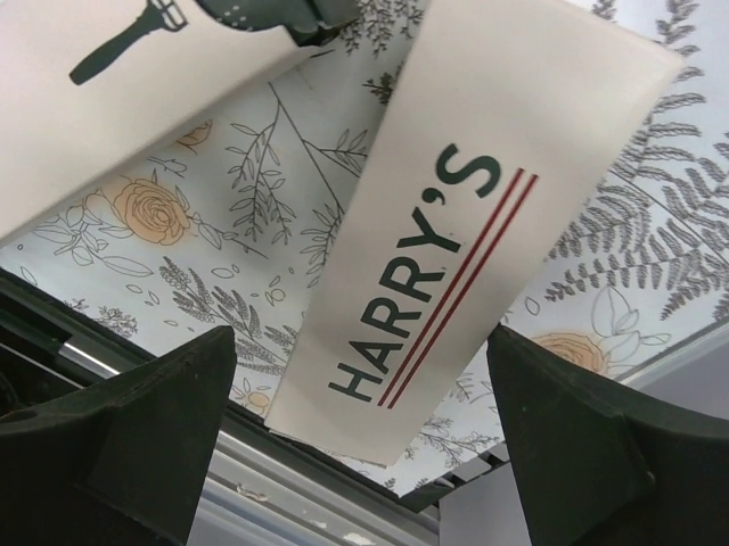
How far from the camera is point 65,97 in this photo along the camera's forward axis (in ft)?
0.291

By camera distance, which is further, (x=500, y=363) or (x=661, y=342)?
(x=661, y=342)

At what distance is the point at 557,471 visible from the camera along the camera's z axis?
0.311ft

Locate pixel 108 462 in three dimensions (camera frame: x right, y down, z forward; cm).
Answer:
(-4.4, 3.2, 7.6)

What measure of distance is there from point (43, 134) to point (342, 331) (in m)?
0.088

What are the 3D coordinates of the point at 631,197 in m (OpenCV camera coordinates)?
(0.088, -0.027, 0.147)

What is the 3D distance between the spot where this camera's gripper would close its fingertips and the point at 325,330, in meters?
0.017

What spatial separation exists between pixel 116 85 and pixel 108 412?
6.2cm

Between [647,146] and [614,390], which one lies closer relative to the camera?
[614,390]

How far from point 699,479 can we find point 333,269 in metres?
0.092

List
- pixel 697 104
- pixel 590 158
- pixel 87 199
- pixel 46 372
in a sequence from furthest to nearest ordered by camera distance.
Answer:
pixel 46 372
pixel 87 199
pixel 697 104
pixel 590 158

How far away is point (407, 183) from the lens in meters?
0.114

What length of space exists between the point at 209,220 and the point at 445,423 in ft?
0.474

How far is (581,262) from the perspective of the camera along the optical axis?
0.531 feet

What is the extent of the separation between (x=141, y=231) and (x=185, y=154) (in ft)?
0.131

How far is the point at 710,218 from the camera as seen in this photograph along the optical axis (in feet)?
0.486

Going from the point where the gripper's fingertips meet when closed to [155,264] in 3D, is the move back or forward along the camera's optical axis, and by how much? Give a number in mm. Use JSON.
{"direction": "forward", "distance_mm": 32}

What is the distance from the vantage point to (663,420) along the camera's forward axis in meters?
0.071

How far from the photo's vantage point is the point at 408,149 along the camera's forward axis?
4.30 inches

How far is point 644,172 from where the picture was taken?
0.465ft

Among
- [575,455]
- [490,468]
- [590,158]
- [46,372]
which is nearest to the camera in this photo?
[575,455]

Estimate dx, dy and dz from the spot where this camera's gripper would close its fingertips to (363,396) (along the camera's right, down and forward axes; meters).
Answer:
(0.001, 0.020, 0.000)

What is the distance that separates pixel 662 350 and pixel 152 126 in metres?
0.198

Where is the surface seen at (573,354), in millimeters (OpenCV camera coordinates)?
(87, 32, 186)

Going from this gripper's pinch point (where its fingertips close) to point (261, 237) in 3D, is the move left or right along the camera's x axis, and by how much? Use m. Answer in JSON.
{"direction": "left", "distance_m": 0.038}

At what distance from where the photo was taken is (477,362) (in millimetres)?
194
